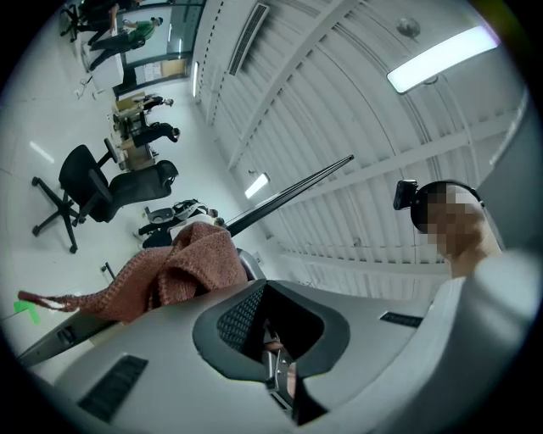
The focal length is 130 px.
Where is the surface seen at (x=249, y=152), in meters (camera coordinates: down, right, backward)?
(-1.500, -0.466, -2.914)

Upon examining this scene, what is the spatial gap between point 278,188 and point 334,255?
1.847 meters

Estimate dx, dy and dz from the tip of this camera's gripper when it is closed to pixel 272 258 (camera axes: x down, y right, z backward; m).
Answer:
(1.368, 0.105, -3.805)

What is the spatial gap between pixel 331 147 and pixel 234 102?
2499mm

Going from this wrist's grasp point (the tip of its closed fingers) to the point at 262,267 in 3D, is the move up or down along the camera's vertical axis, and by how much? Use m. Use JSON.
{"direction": "down", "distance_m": 1.565}

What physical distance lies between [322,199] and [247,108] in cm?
236.4

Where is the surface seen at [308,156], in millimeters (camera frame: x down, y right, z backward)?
(-880, 598, -1817)

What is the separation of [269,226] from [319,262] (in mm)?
1903

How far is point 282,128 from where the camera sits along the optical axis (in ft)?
6.160

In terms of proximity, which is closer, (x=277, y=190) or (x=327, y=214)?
(x=327, y=214)

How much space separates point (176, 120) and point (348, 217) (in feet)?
17.633

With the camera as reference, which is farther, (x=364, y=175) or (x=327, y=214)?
(x=327, y=214)

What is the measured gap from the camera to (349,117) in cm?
109.9

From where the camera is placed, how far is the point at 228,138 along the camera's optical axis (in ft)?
10.943

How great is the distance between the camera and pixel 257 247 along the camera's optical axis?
3766mm

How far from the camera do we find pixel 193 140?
3364mm

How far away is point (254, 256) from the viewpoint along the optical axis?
3628 mm

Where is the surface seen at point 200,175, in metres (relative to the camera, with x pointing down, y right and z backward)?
(-1.109, -1.987, -3.396)

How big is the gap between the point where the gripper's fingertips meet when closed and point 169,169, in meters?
1.261

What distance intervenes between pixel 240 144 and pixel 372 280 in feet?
13.046

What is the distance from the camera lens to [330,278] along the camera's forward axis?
284.7 cm

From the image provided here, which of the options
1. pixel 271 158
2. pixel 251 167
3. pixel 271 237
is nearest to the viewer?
pixel 271 158

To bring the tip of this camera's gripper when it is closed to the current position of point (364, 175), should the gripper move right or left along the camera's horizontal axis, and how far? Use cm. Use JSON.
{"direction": "right", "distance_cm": 110.4}

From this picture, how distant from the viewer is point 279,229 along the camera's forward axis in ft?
11.874

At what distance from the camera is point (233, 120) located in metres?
2.729

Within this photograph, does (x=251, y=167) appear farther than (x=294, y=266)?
No

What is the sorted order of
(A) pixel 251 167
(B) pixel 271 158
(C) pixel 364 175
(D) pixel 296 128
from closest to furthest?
(C) pixel 364 175, (D) pixel 296 128, (B) pixel 271 158, (A) pixel 251 167
